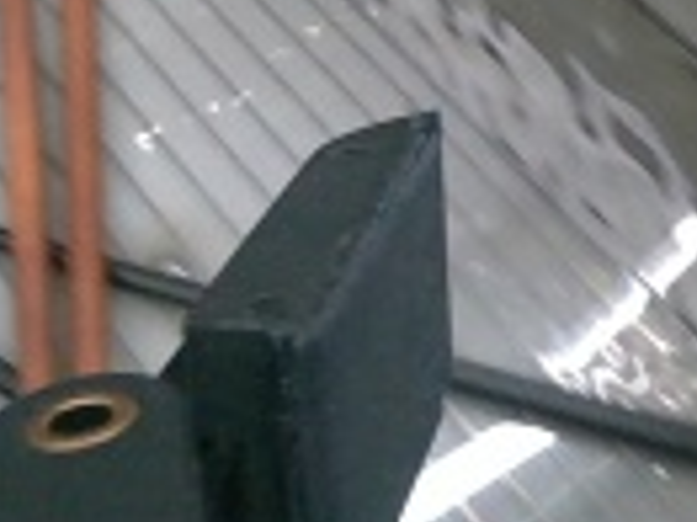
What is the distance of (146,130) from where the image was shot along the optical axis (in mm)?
276

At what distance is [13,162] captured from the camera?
26.6 centimetres

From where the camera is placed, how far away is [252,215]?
26.1cm

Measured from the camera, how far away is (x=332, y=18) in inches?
11.48

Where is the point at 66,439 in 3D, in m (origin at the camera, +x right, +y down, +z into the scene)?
(-0.015, 0.010, 0.073)

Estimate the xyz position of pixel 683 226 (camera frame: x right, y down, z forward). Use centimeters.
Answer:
(6.5, -0.6, 21.9)

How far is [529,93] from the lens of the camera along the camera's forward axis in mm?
242

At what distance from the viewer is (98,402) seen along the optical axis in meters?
0.074

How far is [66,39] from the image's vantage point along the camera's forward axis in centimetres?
28.7

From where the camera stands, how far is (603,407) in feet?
0.744

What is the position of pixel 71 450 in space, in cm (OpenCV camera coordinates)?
(-1.4, 1.0, 7.1)

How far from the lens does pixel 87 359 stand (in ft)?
0.793
